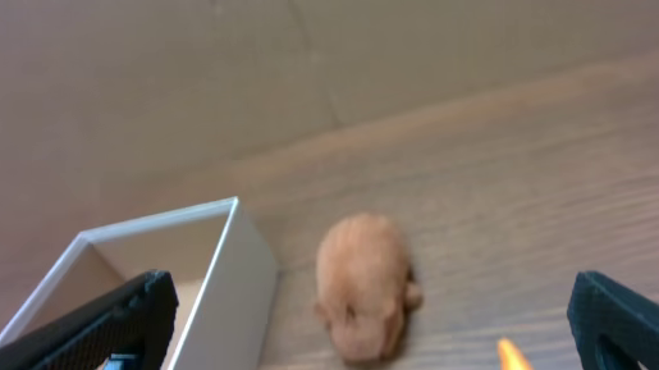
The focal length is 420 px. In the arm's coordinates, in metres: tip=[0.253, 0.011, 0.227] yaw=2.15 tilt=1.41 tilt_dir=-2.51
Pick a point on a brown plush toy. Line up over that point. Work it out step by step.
Brown plush toy: at (364, 286)
Where the gripper would land: below the image
Error right in the image ≈ -0.055 m
Error up in the image ≈ 0.137 m
Image right, in the arm's axes = (cos(yaw), sin(yaw)) = (cos(2.15), sin(2.15)) = (-0.547, 0.837)
Image up, in the arm's axes = (-sin(yaw), cos(yaw)) = (-0.837, -0.547)
Move = error right × image right + error up × image up = -0.055 × (-0.547, 0.837) + 0.137 × (-0.837, -0.547) = (-0.085, -0.121) m
Target = tip + move = (0.253, 0.011) + (-0.085, -0.121) = (0.168, -0.110) m
Distance to move = √((-0.085)² + (-0.121)²) = 0.148 m
Lined up before the move (within 0.02 m)? 0.148 ≥ 0.02, so no
